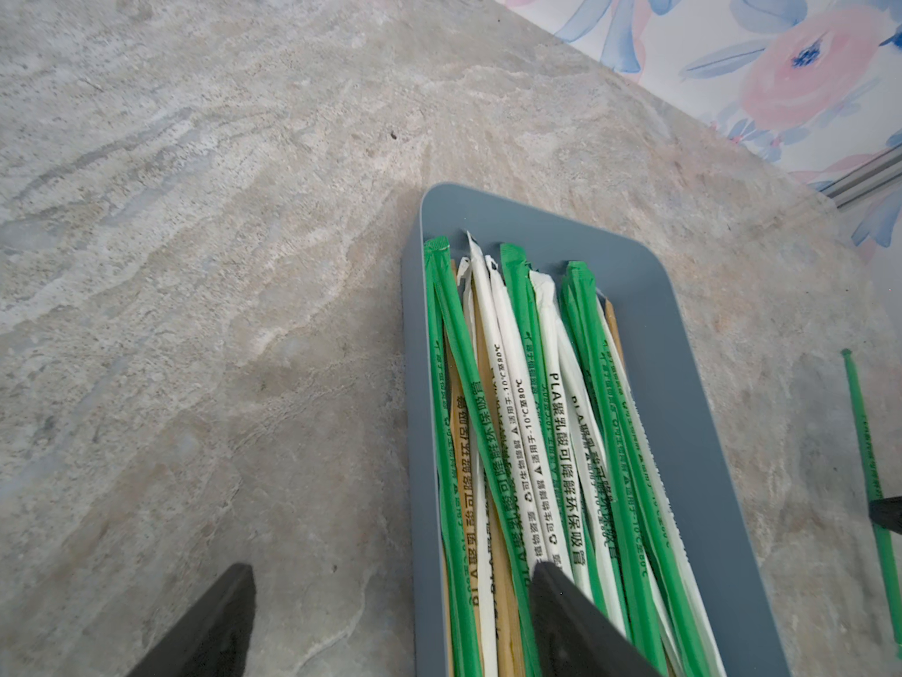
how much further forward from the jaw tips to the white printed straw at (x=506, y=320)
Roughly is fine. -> 14 cm
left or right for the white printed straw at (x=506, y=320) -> right
